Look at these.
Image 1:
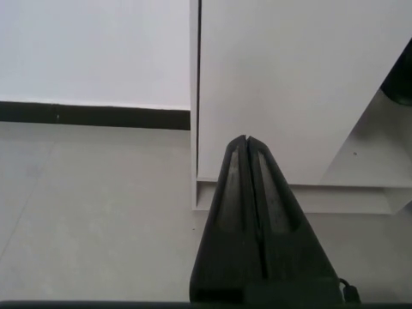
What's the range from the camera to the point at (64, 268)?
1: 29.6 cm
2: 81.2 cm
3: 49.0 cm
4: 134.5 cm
3
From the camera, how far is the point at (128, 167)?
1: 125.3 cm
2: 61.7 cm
2
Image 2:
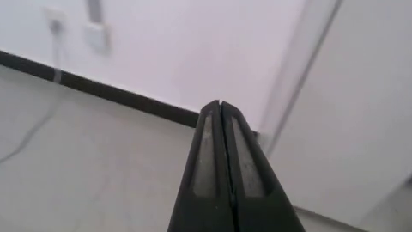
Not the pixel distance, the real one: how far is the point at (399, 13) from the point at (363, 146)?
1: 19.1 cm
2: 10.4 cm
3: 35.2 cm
1
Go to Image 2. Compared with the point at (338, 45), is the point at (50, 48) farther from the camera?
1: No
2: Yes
2
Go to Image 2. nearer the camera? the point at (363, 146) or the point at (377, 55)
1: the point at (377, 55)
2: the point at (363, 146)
1
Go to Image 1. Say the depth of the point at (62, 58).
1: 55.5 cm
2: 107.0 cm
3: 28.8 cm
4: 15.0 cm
1
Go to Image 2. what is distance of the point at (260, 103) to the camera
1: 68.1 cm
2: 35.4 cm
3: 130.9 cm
1
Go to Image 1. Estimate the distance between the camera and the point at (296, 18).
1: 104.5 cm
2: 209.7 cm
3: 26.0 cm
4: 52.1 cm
3
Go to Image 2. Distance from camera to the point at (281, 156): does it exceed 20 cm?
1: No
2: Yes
2
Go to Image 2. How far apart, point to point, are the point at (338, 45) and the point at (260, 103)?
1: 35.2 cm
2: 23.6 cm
1
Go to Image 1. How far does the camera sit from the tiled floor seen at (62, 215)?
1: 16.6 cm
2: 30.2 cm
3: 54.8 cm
3
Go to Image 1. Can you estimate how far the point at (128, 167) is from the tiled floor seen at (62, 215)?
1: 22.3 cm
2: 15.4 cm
2
